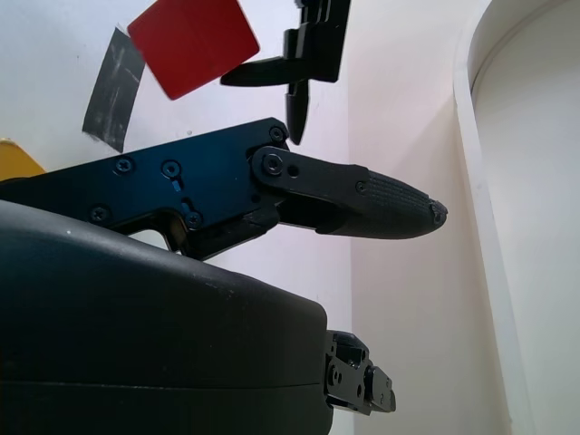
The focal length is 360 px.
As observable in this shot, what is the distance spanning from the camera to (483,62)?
94.6 centimetres

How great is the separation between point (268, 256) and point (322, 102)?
0.413m

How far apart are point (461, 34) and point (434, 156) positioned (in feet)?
1.015

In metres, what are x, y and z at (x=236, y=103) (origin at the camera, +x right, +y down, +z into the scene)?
(-0.066, -0.125, 0.389)

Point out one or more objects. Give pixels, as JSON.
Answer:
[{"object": "red block", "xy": [192, 43]}]

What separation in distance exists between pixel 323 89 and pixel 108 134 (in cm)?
56.8

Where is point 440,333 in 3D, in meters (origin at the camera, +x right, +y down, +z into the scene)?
(0.275, 0.220, 0.681)

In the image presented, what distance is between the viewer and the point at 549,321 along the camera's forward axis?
2.204 ft

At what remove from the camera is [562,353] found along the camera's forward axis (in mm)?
644

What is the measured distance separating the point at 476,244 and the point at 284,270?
44.4cm

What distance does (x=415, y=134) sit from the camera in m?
0.861

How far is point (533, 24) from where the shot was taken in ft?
3.010

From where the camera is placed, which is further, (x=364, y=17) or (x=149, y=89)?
(x=364, y=17)

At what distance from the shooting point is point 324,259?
570mm

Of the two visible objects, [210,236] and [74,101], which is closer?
[210,236]

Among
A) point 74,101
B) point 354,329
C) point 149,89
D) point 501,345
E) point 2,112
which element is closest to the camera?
point 2,112

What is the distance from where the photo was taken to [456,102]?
0.779 m

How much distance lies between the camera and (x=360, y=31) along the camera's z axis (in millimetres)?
1017
